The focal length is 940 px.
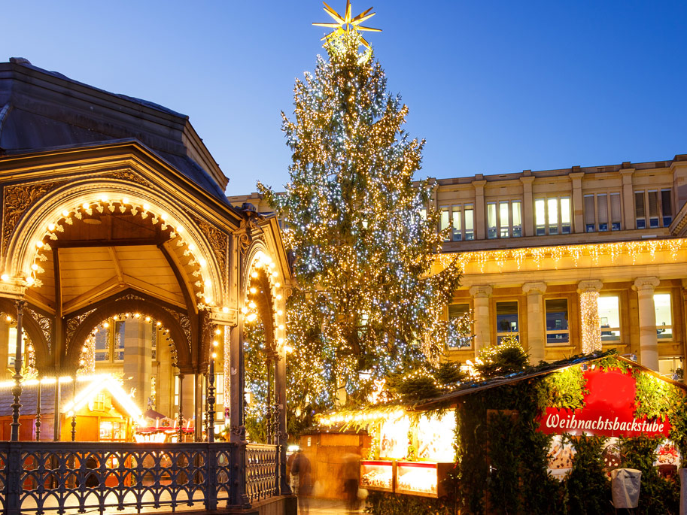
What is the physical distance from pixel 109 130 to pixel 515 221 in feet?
154

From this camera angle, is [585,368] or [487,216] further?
[487,216]

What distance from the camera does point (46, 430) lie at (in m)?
19.9

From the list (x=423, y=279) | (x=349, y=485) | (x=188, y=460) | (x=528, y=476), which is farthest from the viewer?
(x=423, y=279)

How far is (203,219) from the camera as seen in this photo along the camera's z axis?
13818 millimetres

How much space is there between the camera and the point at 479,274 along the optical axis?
167 feet

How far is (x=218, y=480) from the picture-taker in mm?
12615

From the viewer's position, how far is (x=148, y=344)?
51987 millimetres

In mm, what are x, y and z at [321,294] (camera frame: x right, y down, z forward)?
(-700, 1185, 30218)

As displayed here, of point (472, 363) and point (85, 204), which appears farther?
point (472, 363)

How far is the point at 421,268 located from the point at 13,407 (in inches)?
818

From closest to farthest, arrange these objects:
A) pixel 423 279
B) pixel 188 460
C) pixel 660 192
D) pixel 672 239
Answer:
pixel 188 460, pixel 423 279, pixel 672 239, pixel 660 192

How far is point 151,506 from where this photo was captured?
12.2 metres

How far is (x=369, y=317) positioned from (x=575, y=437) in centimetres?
1323

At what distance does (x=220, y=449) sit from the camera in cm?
1262

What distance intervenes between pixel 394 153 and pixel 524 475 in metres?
16.6

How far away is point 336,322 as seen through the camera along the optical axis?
29703mm

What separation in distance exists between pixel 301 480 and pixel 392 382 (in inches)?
294

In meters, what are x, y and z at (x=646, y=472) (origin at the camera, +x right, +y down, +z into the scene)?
(5.59, 3.97, 17.35)

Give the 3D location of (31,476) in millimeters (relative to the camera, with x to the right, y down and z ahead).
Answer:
(-4136, 2900, 12456)

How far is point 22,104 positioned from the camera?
14080 millimetres

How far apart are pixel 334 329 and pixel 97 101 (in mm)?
15675

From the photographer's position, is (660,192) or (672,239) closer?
(672,239)
